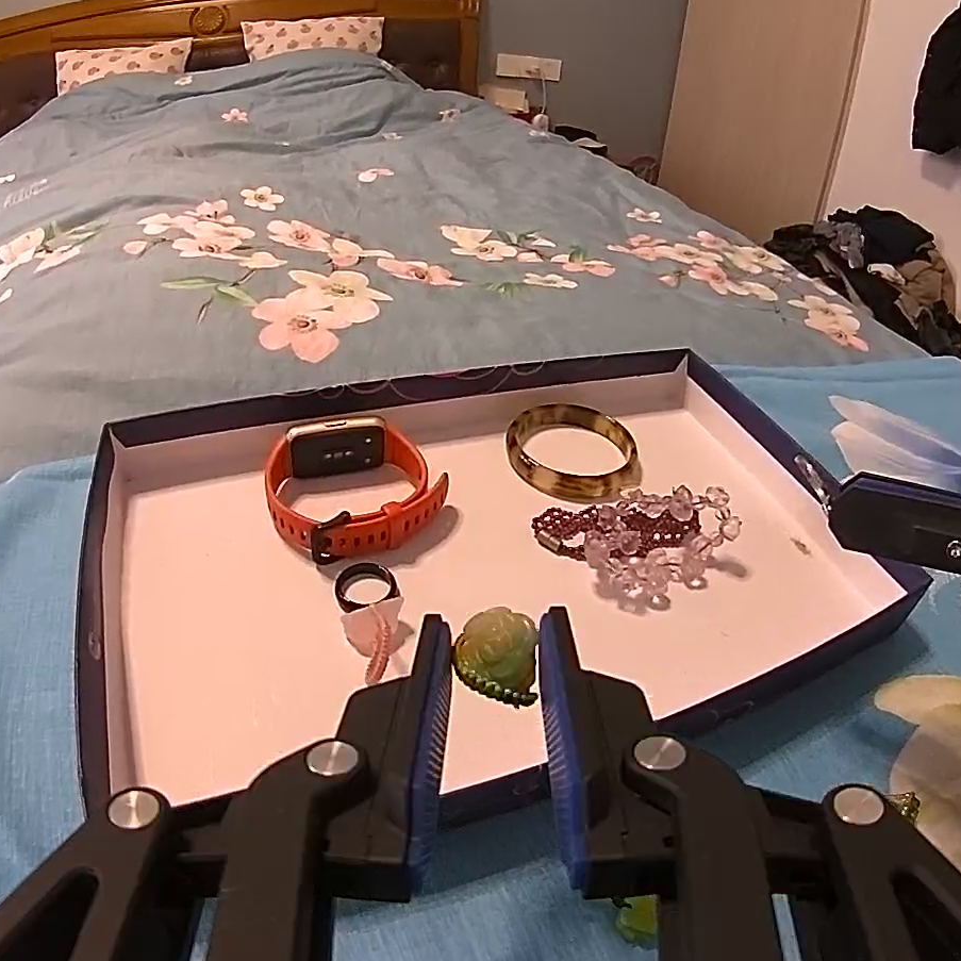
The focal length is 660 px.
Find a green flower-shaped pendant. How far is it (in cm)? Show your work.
Location: (496, 649)
Edges: (494, 700), (496, 606)
Apparent size = sqrt((496 - 494)^2 + (700 - 606)^2) = 94 px
True size ≈ 1.9 cm
Depth = focal length * true size / apparent size = 660 * 1.9 / 94 = 13.3 cm
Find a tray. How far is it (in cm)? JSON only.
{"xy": [106, 586], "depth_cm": 20.2}
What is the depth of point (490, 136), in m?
1.38
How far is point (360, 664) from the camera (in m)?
0.21
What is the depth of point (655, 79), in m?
2.27
